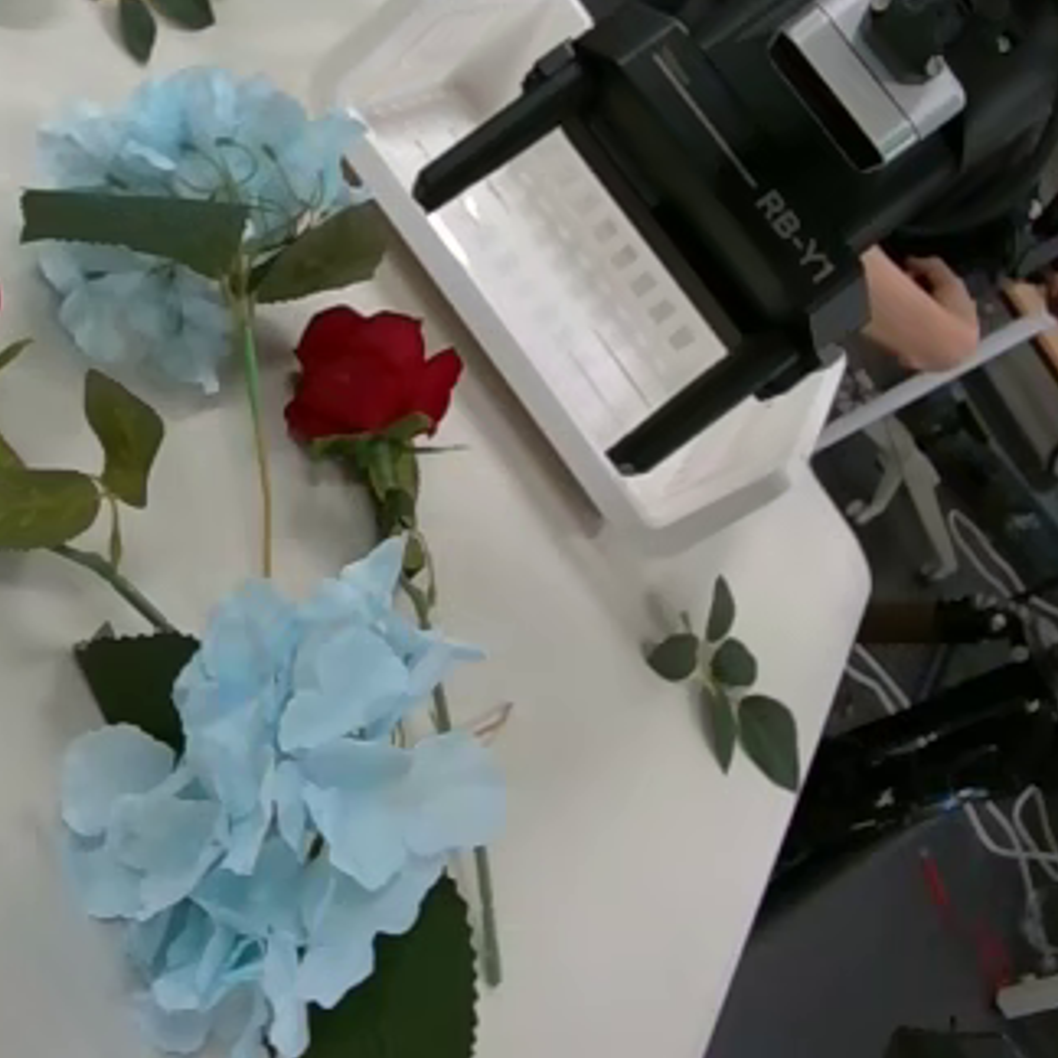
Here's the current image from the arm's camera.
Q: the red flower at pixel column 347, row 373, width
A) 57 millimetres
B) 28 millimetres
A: A
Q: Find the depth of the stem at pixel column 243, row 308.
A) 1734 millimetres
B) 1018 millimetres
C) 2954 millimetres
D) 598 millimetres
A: D
